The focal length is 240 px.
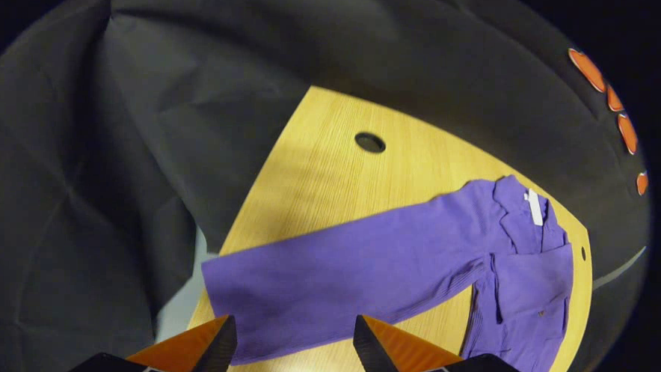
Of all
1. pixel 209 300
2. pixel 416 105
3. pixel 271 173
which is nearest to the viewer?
pixel 209 300

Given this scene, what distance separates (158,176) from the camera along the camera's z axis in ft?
1.707

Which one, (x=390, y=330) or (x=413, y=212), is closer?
(x=390, y=330)

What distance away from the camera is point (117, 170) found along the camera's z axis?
39.5cm

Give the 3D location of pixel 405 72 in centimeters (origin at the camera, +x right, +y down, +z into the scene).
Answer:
(14.8, -24.5, 38.9)

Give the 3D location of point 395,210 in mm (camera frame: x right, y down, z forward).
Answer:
(84, 33, 295)

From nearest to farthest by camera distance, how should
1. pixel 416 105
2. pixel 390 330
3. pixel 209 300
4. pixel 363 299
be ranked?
pixel 390 330 → pixel 209 300 → pixel 363 299 → pixel 416 105

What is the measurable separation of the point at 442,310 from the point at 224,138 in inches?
22.49

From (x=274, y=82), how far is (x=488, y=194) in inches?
19.00

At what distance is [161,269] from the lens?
1.924ft

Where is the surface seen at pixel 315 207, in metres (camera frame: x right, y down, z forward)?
(-0.017, 0.028, 0.269)

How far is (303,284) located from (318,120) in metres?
0.271

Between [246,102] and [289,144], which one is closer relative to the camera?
[289,144]

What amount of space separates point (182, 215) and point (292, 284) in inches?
23.41

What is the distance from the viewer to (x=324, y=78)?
0.444 metres

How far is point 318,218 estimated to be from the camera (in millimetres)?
263

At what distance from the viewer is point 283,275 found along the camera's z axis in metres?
0.213

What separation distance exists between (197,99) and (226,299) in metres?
0.475

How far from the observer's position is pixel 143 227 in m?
0.528

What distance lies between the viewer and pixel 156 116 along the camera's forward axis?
410mm

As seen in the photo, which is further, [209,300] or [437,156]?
[437,156]

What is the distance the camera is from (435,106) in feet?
1.469

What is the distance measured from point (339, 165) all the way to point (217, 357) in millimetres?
275
